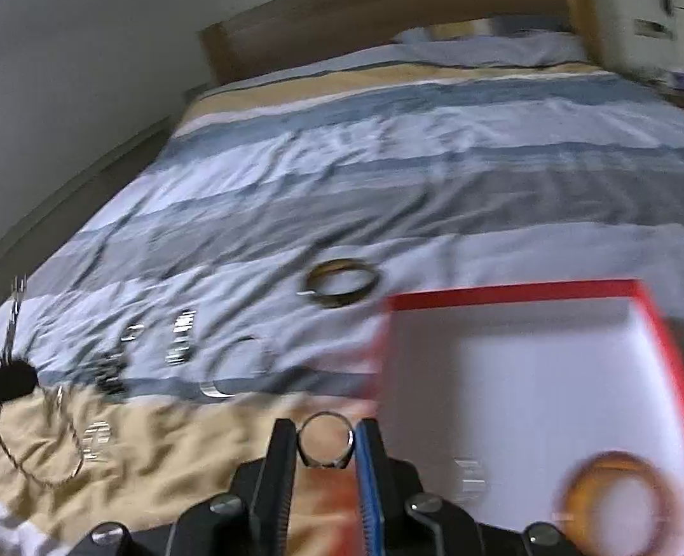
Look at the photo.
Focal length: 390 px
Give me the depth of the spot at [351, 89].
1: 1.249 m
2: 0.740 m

1

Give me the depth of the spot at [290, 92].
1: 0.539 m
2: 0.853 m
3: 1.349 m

3

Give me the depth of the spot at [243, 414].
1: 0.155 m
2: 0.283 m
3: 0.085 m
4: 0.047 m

2

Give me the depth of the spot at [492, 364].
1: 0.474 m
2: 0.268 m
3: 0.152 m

2

